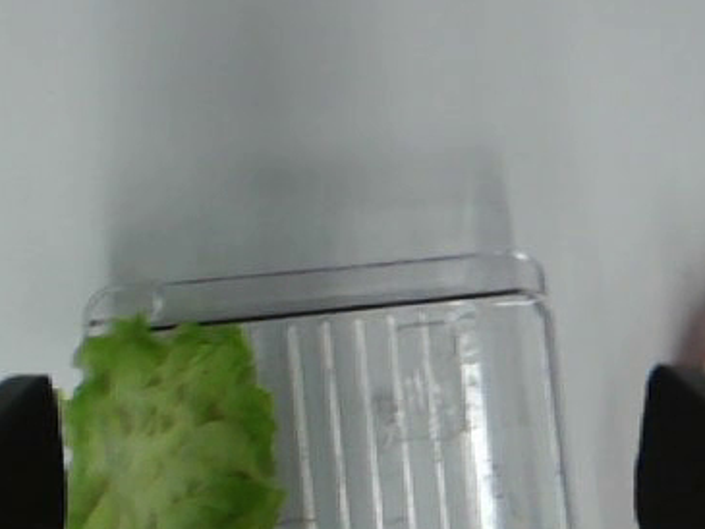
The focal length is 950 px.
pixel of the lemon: Not in this picture
